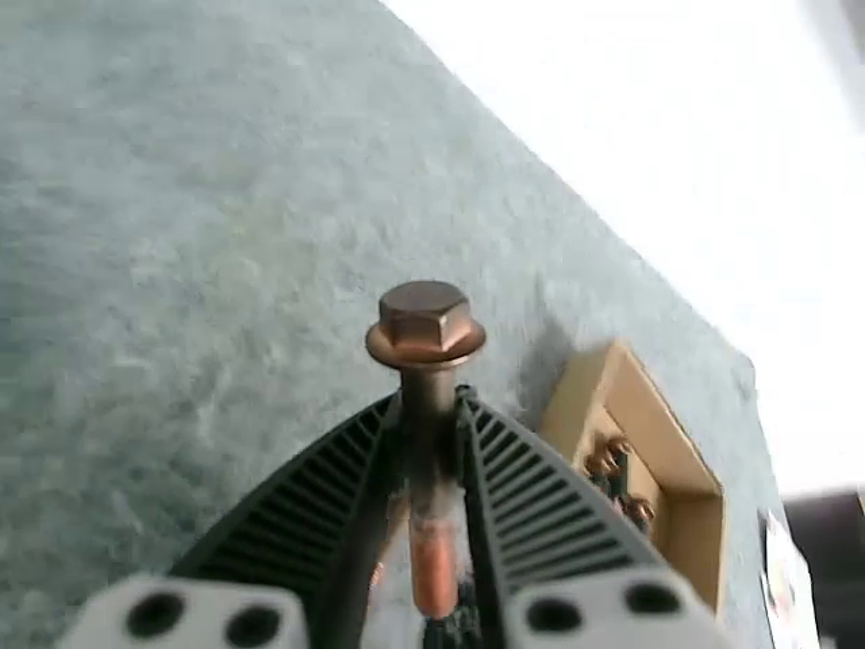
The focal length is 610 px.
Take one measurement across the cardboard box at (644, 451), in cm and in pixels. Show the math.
Actual span ≈ 16.1 cm
Endpoints: (565, 371), (724, 532)
Apparent span = √((724 − 565)² + (532 − 371)²) = 226 px
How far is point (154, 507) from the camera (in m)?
0.204
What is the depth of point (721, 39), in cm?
43.2
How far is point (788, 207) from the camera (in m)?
0.555
